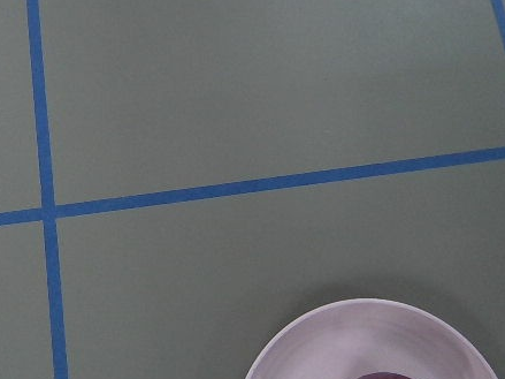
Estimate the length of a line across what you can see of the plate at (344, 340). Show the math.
Physical size ≈ 17.4 cm
Opposite edges: (250, 370), (491, 370)
Size in the image = 491 − 250 = 241 px
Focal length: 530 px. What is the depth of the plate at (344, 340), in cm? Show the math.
Depth = focal length × physical size / size in the image = 530 × 17.4 / 241 = 38.3 cm
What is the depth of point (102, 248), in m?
0.422
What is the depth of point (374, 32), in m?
0.464
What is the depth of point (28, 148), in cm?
43.8
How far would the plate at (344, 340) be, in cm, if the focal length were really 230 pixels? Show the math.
Depth = focal length × physical size / size in the image = 230 × 17.4 / 241 = 16.6 cm
